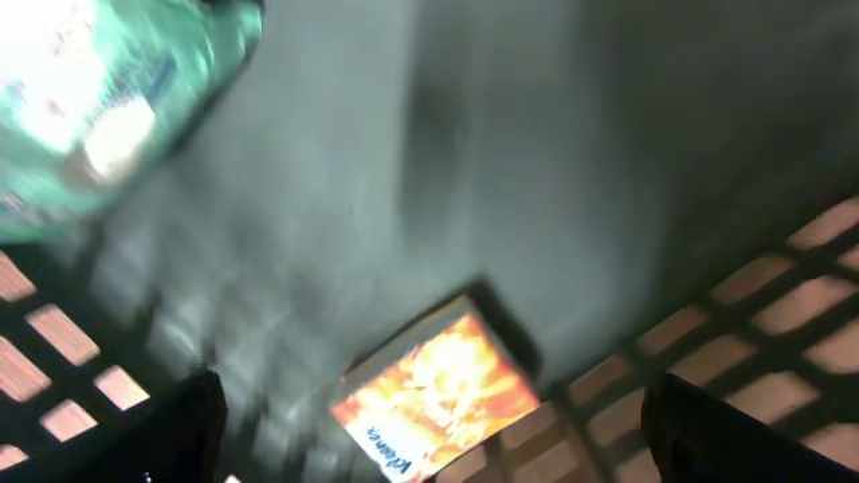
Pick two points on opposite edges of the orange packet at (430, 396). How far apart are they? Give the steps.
True span: about 8.0 cm
Edges: (361, 446), (502, 346)
Apparent span = sqrt((502 - 361)^2 + (446 - 346)^2) = 173 px
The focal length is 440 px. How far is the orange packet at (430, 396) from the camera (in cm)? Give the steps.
Distance = focal length * true span / apparent span = 440 * 8.0 / 173 = 20.3 cm
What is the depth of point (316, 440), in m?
0.219
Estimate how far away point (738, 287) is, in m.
0.181
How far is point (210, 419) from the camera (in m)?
0.091
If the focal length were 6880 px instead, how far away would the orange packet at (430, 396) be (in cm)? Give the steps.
Distance = focal length * true span / apparent span = 6880 * 8.0 / 173 = 318.2 cm
